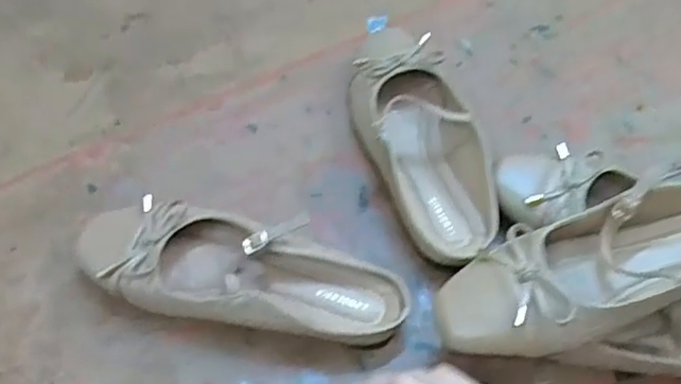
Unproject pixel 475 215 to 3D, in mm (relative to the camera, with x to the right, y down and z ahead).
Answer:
(106, 19, 495)

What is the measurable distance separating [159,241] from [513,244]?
248mm

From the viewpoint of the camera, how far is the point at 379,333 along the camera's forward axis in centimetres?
44.1

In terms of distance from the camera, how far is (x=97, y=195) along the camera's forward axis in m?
0.529

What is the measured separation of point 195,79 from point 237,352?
11.49 inches

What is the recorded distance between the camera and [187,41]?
656 millimetres

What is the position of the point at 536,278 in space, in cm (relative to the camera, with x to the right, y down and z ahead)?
(12.0, 5.3, 38.6)

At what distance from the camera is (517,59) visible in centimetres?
62.5

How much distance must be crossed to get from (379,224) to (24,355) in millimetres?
278

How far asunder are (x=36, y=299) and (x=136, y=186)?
0.396 feet

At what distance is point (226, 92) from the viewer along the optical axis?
0.605 metres

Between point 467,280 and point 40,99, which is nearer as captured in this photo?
point 467,280

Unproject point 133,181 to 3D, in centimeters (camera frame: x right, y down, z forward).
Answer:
(-17.8, -0.9, 54.1)

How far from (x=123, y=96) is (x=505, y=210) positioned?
1.230 feet

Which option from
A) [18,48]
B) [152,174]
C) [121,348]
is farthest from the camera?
[18,48]

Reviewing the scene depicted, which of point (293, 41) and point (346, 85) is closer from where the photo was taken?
point (346, 85)

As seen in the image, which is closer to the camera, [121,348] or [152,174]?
[121,348]

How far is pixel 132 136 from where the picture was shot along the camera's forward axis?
22.36 inches

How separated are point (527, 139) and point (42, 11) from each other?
516mm

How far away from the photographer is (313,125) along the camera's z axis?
56.4 centimetres

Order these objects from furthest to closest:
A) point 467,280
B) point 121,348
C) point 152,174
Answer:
point 152,174 → point 121,348 → point 467,280

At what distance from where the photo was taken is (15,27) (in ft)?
2.141

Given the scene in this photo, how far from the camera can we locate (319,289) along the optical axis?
462mm
